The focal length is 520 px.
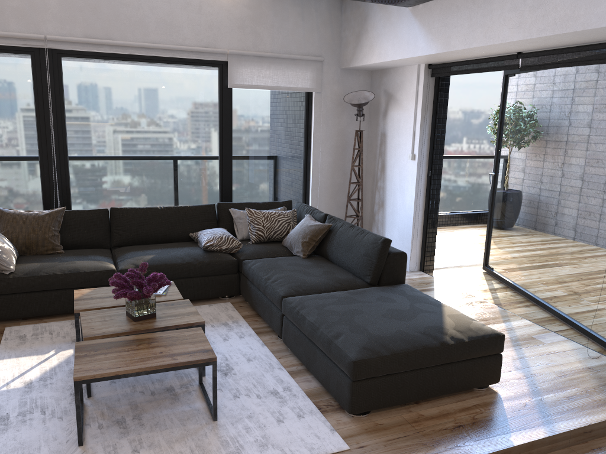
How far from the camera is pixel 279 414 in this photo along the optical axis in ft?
8.96

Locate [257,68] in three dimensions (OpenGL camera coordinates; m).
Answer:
(-0.46, 1.70, -5.33)

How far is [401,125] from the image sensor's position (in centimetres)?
537

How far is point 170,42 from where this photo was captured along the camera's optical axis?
4965mm

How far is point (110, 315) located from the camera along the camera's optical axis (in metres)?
3.08

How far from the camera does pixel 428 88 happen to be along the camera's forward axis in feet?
16.5

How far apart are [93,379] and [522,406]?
224 cm

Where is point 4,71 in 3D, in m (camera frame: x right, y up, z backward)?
(-2.60, 1.42, -4.56)

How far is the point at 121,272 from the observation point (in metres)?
4.04

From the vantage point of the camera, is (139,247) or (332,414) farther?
(139,247)

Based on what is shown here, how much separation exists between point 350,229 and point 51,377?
2.34m

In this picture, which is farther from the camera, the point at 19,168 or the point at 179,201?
the point at 179,201

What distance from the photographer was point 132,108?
5.03m

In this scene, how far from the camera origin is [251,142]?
557 cm

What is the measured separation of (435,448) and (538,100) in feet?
11.1

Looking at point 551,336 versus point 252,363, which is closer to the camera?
point 252,363

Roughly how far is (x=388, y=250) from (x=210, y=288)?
1.52m

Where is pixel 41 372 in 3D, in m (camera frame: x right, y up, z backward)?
(-1.55, -0.81, -3.10)

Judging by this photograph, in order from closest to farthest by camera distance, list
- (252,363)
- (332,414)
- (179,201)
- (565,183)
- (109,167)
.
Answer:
(332,414)
(252,363)
(565,183)
(109,167)
(179,201)

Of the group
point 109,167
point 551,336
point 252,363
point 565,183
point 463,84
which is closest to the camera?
point 252,363

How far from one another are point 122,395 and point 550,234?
3553 mm

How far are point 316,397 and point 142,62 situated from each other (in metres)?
3.64

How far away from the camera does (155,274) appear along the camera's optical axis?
3000 millimetres
